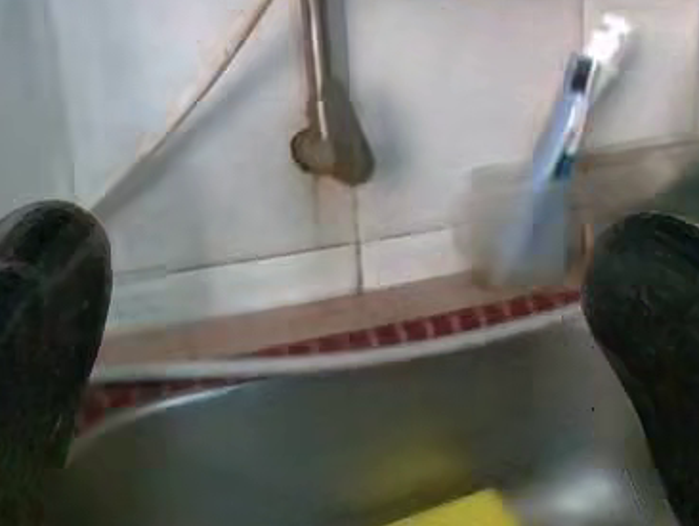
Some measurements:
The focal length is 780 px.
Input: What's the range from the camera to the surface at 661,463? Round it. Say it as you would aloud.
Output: Nine centimetres.
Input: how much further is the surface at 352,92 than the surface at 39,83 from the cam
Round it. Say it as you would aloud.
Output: Seven centimetres.
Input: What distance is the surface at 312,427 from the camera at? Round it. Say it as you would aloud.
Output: Forty-eight centimetres.
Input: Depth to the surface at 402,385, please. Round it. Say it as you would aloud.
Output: Forty-nine centimetres.
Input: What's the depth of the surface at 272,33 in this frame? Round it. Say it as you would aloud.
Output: Forty-nine centimetres.
